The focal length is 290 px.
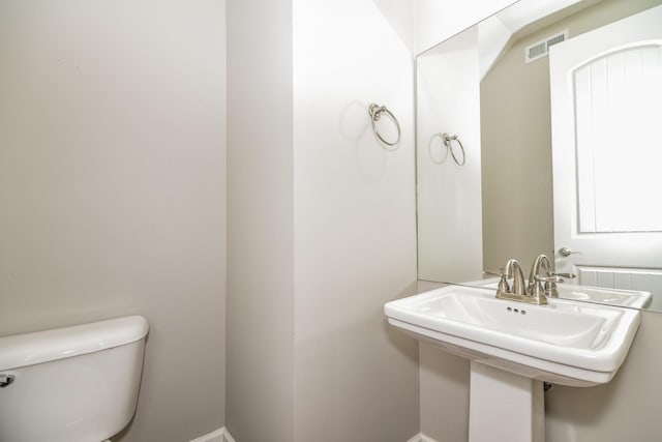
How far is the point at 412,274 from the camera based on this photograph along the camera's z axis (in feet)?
4.44

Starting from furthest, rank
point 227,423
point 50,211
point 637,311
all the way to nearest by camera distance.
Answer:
point 227,423
point 50,211
point 637,311

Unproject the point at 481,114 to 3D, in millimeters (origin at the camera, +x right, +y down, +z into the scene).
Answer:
(633, -448, 1228)

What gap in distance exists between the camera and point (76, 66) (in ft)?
3.61

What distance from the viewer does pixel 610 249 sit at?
0.91 metres

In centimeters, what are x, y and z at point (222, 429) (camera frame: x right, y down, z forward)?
(-52, 101, 141)

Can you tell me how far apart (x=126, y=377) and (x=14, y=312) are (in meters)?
0.43

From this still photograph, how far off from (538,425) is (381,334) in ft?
1.80

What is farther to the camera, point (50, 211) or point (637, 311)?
point (50, 211)

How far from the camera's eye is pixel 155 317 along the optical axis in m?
1.25

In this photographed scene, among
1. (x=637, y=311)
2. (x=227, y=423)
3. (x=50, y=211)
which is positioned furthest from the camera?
(x=227, y=423)

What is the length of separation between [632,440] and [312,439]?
0.94m

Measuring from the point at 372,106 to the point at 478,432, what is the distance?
1.19 meters

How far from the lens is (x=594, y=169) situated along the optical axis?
0.94m

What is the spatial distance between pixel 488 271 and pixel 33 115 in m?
1.80

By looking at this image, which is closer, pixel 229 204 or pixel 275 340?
pixel 275 340

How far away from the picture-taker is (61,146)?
42.2 inches

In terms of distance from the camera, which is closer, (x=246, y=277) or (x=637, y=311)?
(x=637, y=311)

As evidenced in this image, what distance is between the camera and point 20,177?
101 centimetres

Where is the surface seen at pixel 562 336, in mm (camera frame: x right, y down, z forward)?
(684, 343, 864)

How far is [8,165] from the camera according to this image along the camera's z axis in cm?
99

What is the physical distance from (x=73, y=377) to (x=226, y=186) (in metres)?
0.89

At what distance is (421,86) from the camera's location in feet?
4.50
